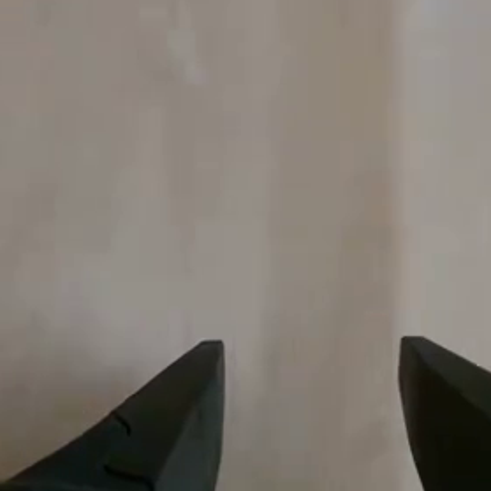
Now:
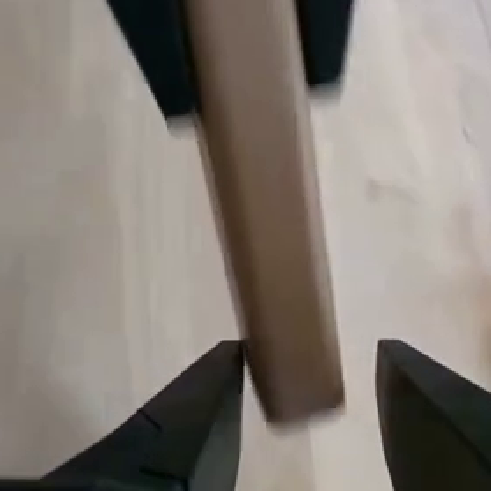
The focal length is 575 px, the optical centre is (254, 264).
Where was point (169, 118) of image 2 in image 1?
moved
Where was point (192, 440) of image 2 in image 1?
on the gripper
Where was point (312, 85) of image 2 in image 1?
moved
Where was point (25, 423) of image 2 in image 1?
[107, 43]
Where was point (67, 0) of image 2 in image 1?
out of view
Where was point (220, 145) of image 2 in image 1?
moved
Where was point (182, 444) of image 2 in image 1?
on the gripper
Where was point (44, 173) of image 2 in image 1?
out of view
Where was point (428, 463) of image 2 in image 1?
on the gripper
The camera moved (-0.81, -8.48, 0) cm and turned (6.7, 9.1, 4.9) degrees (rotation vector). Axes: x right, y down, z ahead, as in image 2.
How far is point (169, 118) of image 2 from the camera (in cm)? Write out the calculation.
Same point in image 1: it moved, so can't triangulate
Estimated depth: about 7.8 cm
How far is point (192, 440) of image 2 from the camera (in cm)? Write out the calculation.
Same point in image 1: it moves with the camera, so can't triangulate
Estimated depth: about 6.7 cm
